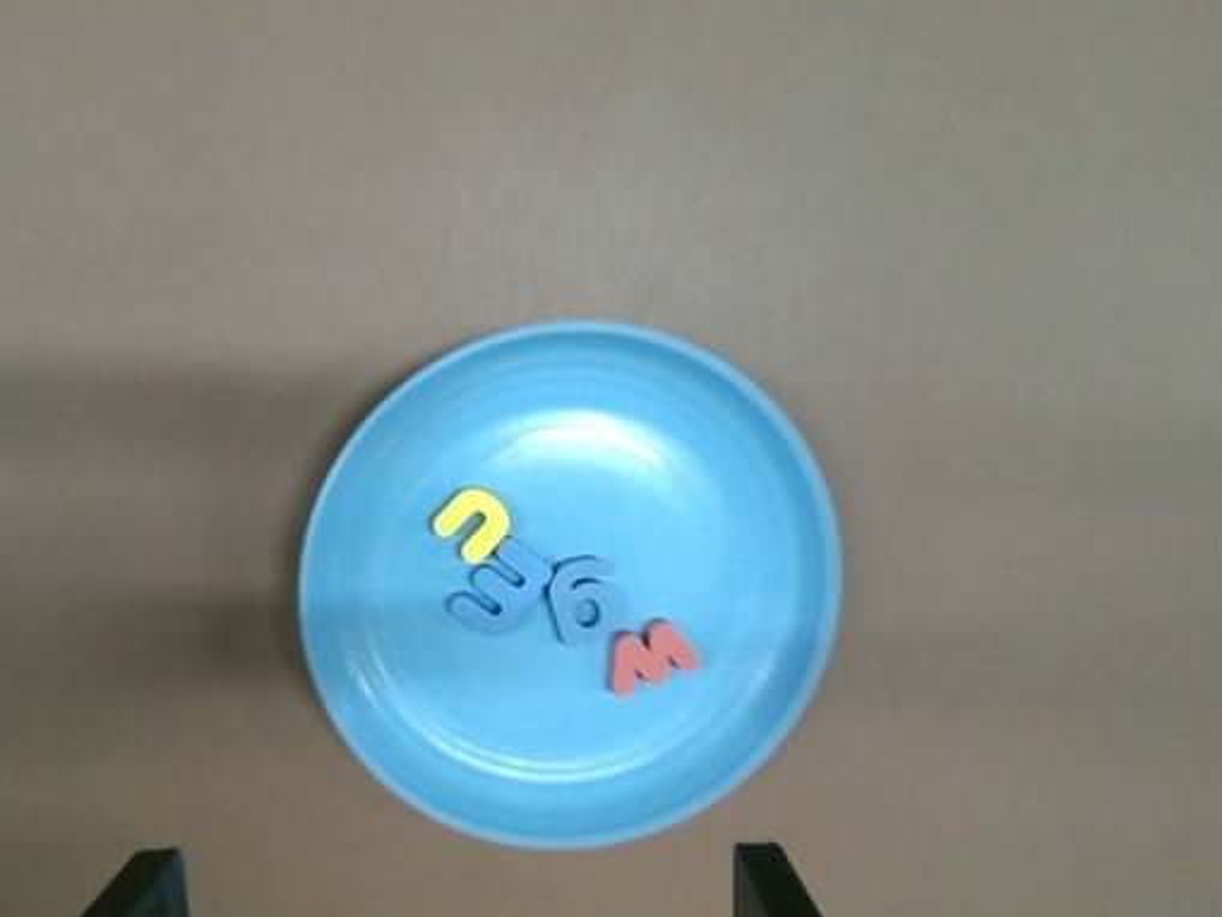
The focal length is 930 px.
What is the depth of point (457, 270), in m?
0.344
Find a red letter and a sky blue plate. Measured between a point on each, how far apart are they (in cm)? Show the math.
Red letter: at (639, 658), depth: about 37.0 cm
Sky blue plate: at (627, 450), depth: about 36.1 cm
Gap in the image plane: about 8.3 cm
Depth gap = 37.0 - 36.1 = 0.9 cm
Straight-line distance = sqrt(gap in the image plane^2 + depth gap^2) = sqrt(8.3^2 + 0.9^2) = 8.3 cm
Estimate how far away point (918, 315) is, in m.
0.364
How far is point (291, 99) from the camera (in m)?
0.327
